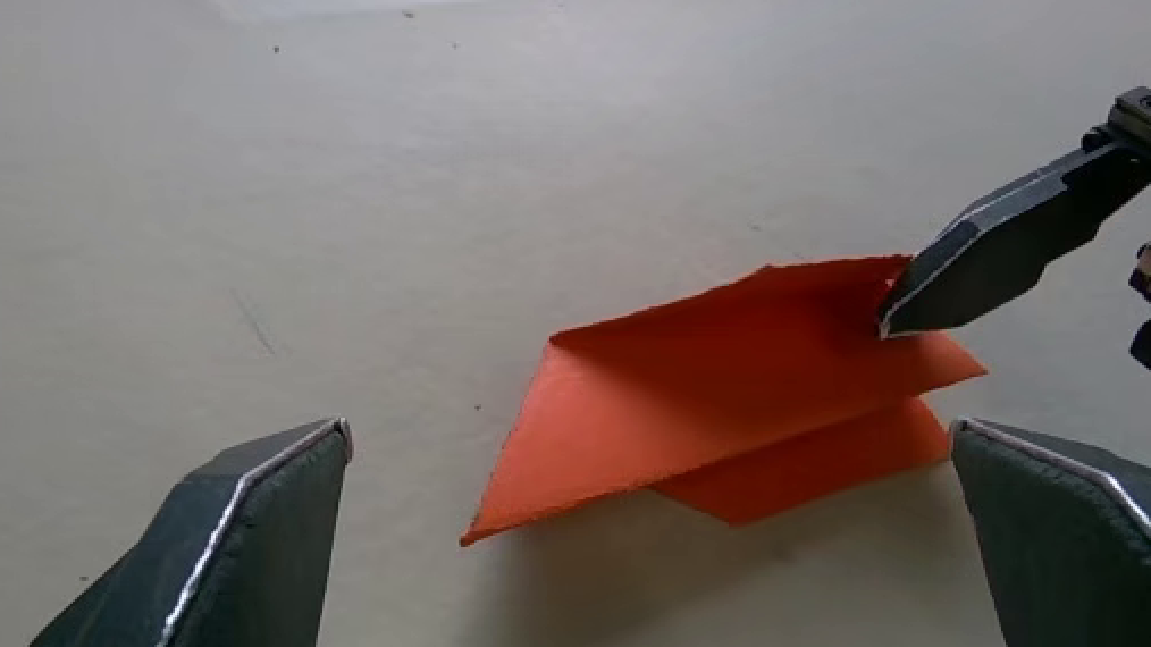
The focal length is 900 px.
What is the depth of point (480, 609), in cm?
17.4
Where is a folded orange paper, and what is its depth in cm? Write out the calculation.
Pixel: (734, 409)
Edge pixels: (674, 303), (744, 524)
Apparent size = sqrt((744 - 674)^2 + (524 - 303)^2) = 232 px
Actual size ≈ 5.2 cm
Distance = focal length * actual size / apparent size = 900 * 5.2 / 232 = 20.2 cm
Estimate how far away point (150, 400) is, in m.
0.19
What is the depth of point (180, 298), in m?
0.21
